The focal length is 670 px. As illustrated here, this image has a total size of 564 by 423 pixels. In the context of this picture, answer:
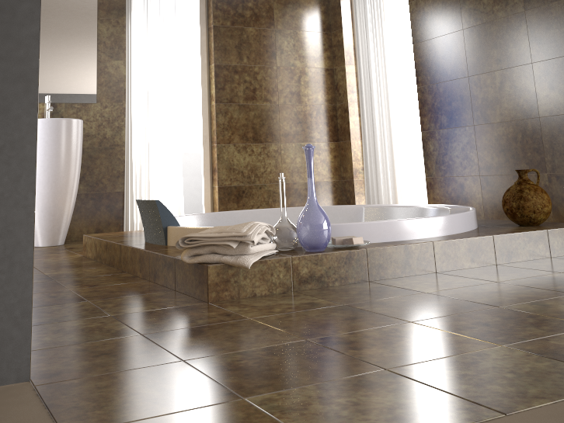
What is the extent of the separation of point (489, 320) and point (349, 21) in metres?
4.78

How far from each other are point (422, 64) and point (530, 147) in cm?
121

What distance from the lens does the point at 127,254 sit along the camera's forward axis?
11.0ft

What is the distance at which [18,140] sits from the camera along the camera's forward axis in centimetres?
156

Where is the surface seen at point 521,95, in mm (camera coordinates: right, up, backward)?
(1606, 761, -4511)

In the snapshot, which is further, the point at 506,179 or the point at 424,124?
the point at 424,124

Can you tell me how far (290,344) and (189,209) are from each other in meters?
6.82

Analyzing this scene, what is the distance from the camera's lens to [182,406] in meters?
1.39

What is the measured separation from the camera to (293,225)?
2.83 metres

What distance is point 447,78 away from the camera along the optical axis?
511cm

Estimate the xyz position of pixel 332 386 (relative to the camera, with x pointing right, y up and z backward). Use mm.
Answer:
(97, -332, -1474)

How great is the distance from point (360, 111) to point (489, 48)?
72.8 inches

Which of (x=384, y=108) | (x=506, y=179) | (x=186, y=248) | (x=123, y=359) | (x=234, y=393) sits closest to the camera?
(x=234, y=393)

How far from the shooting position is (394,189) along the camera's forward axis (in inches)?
226

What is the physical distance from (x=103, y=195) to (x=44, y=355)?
3.76 m

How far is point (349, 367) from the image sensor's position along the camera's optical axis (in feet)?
5.27

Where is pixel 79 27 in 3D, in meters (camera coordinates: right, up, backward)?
(-1.66, 1.47, -5.29)

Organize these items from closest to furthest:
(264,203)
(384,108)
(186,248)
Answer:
(186,248) < (384,108) < (264,203)

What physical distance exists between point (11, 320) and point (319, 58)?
204 inches

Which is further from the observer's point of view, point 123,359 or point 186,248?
point 186,248

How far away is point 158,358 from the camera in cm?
175

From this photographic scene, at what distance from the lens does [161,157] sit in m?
5.63
